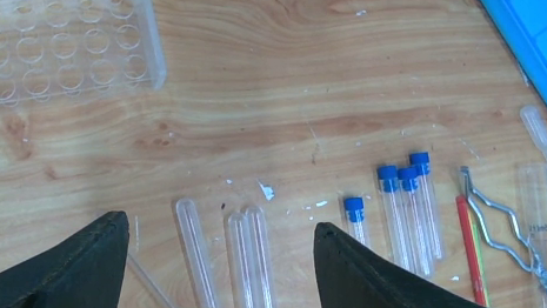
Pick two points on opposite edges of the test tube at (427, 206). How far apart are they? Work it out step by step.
Real size ≈ 8.3 cm
Edge pixels: (418, 152), (436, 258)
Size in the image = √((436 − 418)² + (258 − 152)²) = 108 px
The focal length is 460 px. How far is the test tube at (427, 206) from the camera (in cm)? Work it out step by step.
Distance from the camera = focal length × real size ÷ size in the image = 460 × 8.3 ÷ 108 = 35.4 cm
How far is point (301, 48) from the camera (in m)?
0.34
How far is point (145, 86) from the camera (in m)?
0.31
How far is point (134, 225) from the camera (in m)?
0.30
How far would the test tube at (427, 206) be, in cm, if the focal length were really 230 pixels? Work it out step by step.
Distance from the camera = focal length × real size ÷ size in the image = 230 × 8.3 ÷ 108 = 17.7 cm
